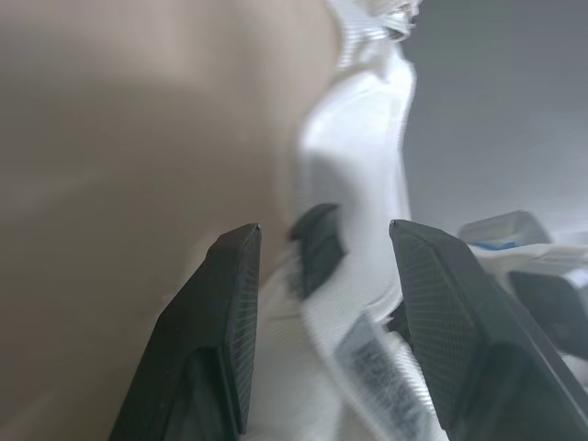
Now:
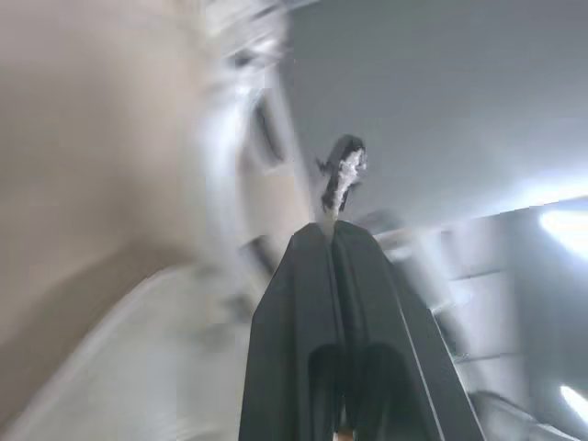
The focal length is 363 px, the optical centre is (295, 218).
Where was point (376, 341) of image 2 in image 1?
on the gripper
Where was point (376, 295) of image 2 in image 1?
on the gripper
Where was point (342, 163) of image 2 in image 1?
moved
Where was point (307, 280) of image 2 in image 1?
on the gripper
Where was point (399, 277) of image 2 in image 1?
on the gripper
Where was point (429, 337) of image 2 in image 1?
on the gripper
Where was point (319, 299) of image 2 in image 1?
on the gripper
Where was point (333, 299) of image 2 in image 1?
on the gripper
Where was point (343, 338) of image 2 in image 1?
on the gripper
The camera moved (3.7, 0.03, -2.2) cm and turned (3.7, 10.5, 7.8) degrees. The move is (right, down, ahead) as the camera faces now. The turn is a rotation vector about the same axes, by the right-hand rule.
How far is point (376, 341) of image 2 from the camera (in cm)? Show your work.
Match in image 1: it moves with the camera, so can't triangulate
Depth by eye ≈ 5.8 cm
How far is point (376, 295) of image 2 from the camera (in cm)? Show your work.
Match in image 1: it moves with the camera, so can't triangulate
Depth by eye ≈ 6.5 cm
